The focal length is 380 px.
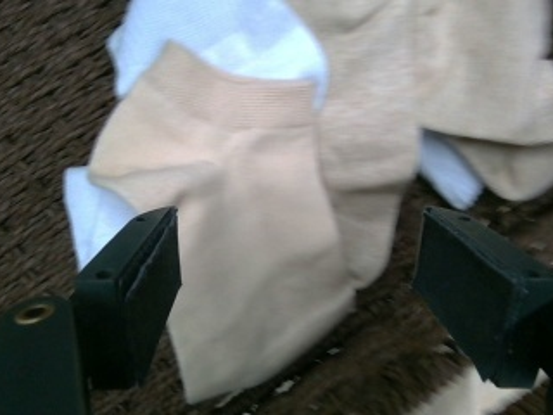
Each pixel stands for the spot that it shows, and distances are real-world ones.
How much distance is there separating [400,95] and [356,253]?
72 millimetres

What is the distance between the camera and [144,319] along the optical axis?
7.6 cm

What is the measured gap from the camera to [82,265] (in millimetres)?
155

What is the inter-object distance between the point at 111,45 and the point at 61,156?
53 mm

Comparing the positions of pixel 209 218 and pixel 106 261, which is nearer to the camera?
pixel 106 261

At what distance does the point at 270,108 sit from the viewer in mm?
153

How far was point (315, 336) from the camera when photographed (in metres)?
0.17

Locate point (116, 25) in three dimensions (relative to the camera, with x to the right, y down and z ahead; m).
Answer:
(-0.072, -0.082, 0.165)

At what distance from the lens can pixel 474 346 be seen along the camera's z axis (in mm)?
79

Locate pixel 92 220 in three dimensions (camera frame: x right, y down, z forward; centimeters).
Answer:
(-7.6, 0.5, 15.2)

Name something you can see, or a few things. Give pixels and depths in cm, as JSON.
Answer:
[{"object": "beige sock", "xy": [260, 260], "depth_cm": 15.4}]

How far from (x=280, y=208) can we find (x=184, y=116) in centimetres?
5.4

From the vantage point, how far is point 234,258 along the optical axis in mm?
150

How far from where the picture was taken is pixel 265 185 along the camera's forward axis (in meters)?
0.15

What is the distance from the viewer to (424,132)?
0.565 feet

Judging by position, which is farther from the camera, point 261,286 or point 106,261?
point 261,286

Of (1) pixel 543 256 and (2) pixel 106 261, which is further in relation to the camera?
(1) pixel 543 256

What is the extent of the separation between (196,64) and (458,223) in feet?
0.37
